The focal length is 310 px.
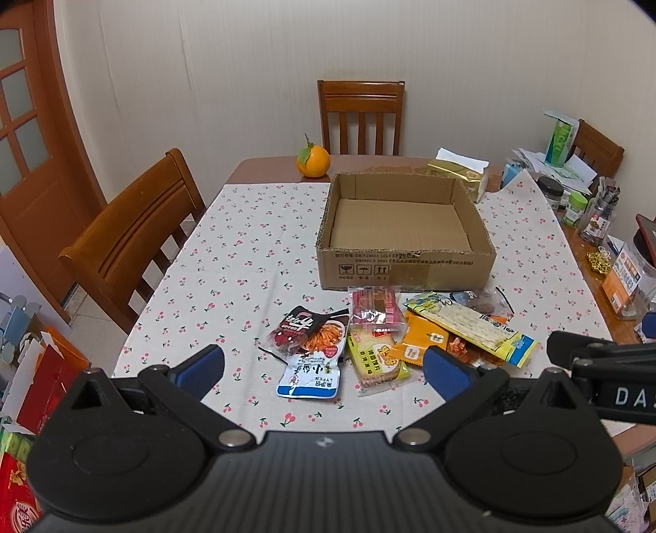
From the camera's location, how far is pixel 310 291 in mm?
457

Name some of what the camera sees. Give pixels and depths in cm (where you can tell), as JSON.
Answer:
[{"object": "tissue box", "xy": [461, 172], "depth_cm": 60.5}, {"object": "empty open cardboard box", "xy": [404, 269], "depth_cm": 41.0}, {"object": "cherry-print tablecloth", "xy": [246, 263], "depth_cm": 51.0}, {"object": "white-and-blue pouch", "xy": [310, 377], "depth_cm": 33.8}, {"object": "pink packet", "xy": [375, 308], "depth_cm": 38.3}, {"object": "orange packet", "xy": [422, 338]}]

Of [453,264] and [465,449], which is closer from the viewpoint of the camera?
[465,449]

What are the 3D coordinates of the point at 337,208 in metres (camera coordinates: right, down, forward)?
(0.025, -0.132, 0.591)

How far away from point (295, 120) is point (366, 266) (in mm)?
1224

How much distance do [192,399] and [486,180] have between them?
734 millimetres

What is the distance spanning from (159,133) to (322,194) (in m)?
1.37

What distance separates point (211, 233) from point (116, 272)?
20.7 cm

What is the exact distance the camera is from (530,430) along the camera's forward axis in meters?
0.05

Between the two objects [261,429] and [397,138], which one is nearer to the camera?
[261,429]

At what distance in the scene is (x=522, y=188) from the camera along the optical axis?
1.921 feet

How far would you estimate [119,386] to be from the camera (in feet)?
0.26

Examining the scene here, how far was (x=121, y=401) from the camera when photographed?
0.213 ft

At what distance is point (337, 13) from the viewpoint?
965mm

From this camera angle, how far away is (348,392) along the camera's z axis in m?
0.34

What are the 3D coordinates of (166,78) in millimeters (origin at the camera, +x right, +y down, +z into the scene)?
(-828, -1029, 1190)

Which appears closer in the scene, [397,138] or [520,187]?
[520,187]

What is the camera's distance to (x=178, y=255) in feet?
1.76
